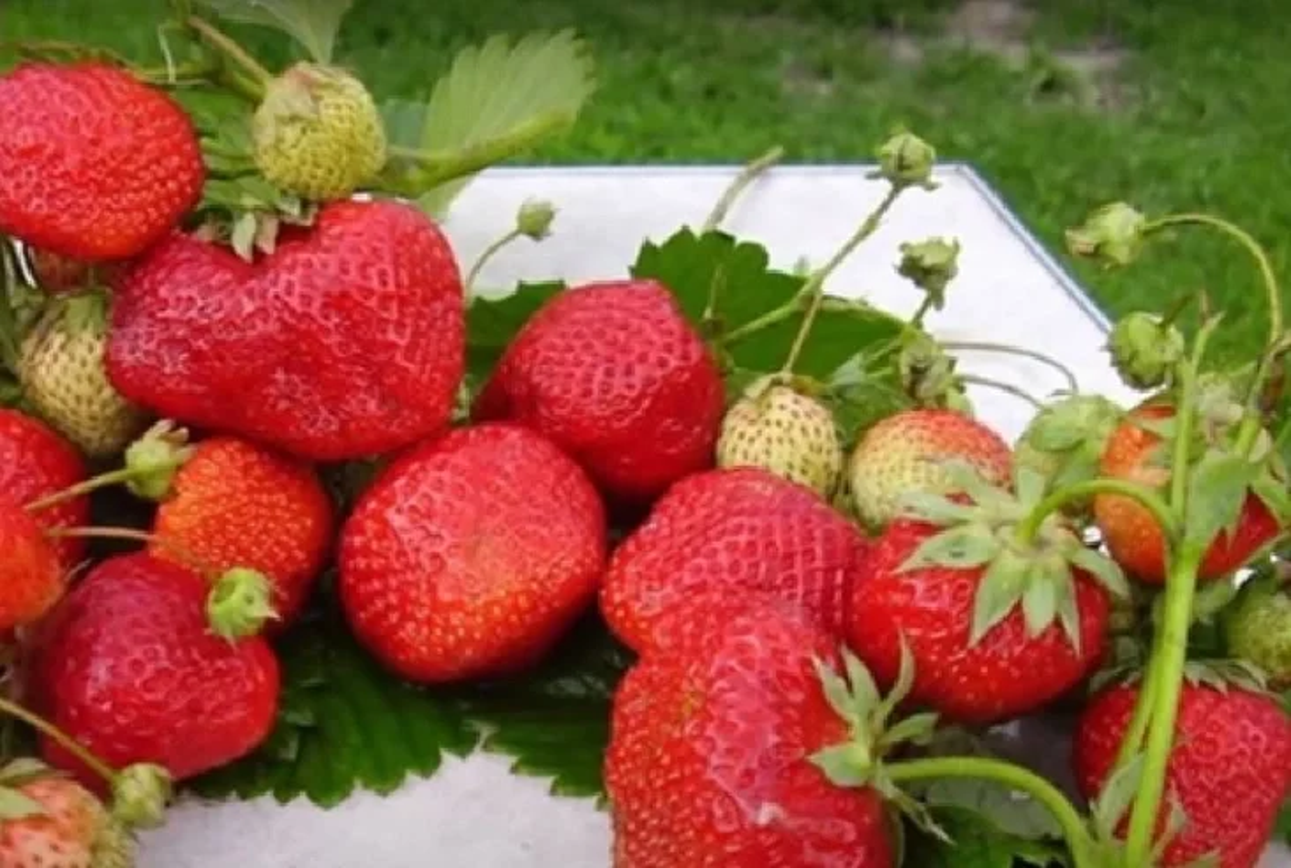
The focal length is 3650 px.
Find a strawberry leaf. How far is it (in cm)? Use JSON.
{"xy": [343, 727], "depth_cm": 57.1}
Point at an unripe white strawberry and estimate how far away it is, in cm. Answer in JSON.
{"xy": [783, 434], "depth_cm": 58.3}
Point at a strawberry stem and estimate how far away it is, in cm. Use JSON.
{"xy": [831, 267], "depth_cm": 60.3}
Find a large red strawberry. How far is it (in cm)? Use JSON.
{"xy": [300, 332], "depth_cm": 55.3}
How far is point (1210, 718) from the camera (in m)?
0.532
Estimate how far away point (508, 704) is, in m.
0.578
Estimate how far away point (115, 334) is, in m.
0.559
